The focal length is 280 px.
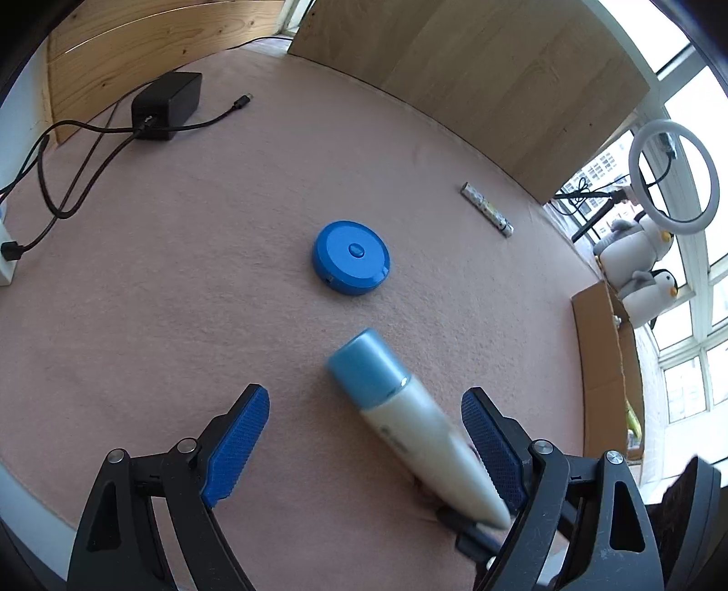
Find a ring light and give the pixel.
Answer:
(667, 177)

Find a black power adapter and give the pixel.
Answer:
[167,106]

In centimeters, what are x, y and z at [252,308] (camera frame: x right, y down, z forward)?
(-6.0, 0.0, 14.2)

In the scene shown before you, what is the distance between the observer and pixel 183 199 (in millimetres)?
144

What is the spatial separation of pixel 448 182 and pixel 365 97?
177 mm

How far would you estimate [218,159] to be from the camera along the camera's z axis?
0.549 feet

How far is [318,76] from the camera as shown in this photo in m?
0.289

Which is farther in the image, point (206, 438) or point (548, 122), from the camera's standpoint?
point (548, 122)

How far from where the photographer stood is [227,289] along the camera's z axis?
0.139 meters

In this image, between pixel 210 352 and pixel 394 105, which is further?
pixel 394 105

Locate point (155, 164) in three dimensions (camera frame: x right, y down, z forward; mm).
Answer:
(-155, -107, 142)

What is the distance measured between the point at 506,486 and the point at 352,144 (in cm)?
28.5

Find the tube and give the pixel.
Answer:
(410, 428)

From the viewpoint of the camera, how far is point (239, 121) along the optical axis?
0.630ft

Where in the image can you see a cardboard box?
(605, 346)

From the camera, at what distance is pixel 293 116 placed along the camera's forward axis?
0.224m

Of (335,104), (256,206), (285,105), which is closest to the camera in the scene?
(256,206)

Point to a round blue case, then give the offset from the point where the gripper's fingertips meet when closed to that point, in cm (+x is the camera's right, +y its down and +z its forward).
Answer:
[351, 257], offset (-0.8, -6.6, 3.7)

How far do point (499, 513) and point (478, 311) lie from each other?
0.522ft

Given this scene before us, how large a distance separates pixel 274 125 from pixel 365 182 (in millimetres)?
104

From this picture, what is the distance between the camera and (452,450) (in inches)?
4.75

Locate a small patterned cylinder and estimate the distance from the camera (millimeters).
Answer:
(488,209), 292 millimeters

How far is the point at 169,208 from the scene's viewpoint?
0.452 ft
